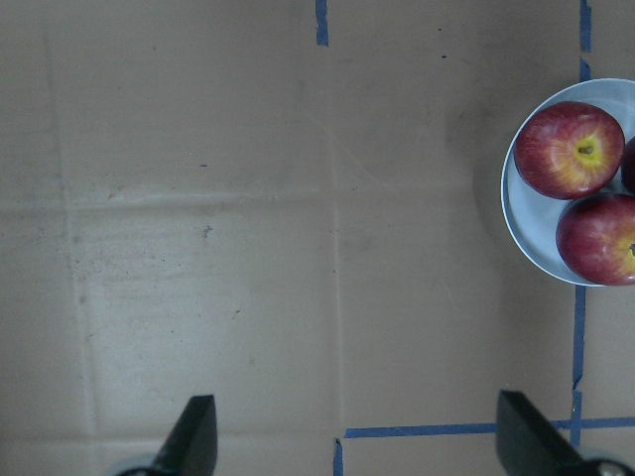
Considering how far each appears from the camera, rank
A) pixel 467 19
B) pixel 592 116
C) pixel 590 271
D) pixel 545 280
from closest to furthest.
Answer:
pixel 592 116
pixel 590 271
pixel 467 19
pixel 545 280

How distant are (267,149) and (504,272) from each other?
25.1 cm

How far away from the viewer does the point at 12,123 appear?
1.387 feet

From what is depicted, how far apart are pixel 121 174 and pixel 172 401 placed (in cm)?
22.5

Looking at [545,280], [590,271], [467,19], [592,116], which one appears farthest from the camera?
[545,280]

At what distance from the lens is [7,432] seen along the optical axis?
18.05 inches

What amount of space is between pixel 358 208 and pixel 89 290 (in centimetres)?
26.8

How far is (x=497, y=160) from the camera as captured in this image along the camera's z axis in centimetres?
42.4

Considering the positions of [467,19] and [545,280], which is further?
[545,280]

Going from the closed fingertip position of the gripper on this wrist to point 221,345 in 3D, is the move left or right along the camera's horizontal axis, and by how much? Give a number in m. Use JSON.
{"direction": "left", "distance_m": 0.106}

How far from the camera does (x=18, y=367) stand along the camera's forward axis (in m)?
0.451

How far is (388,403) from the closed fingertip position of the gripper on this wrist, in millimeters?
316

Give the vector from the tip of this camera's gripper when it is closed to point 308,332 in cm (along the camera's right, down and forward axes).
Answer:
(-2.2, 3.2, 28.5)

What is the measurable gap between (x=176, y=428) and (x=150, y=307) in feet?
1.121

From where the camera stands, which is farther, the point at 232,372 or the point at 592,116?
the point at 232,372

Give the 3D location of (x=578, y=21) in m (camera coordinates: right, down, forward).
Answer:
(0.232, -0.195, 0.408)

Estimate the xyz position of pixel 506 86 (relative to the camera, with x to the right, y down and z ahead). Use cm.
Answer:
(17.0, -13.8, 41.5)

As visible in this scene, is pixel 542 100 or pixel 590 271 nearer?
pixel 590 271

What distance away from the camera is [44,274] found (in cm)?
44.0

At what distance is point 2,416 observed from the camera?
457 mm

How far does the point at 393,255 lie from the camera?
43.5 cm

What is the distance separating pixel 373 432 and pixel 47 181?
1.297 ft

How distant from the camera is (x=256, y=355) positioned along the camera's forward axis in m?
0.448

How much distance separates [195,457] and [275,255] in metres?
0.315

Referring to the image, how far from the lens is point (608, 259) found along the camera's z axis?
1.197ft

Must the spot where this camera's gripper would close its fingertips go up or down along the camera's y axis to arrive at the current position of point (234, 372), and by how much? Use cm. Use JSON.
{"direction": "down", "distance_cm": 7.2}

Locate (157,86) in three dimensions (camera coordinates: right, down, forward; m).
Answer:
(-0.147, -0.139, 0.418)
